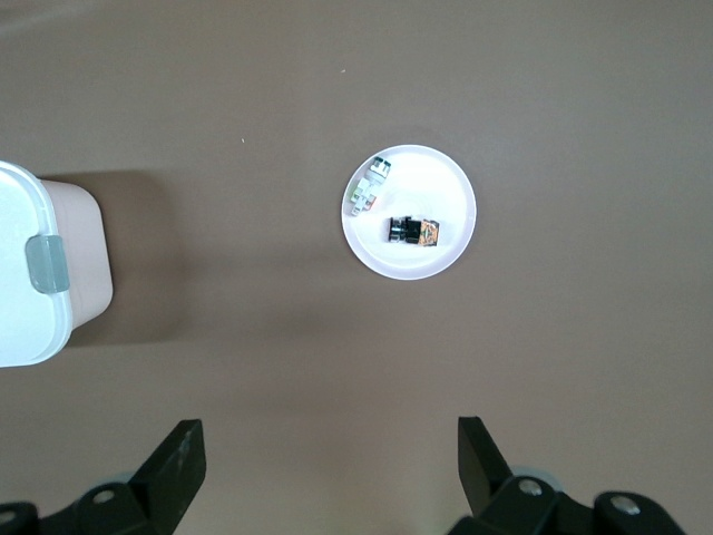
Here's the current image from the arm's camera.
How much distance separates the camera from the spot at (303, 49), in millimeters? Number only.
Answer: 583
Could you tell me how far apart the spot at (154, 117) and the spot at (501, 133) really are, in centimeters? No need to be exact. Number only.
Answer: 49
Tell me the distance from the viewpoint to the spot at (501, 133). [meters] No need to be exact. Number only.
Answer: 0.59
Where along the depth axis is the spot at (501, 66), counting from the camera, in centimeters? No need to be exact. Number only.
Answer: 58
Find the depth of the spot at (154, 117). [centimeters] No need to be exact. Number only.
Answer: 61
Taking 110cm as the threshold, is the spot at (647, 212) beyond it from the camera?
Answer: nope
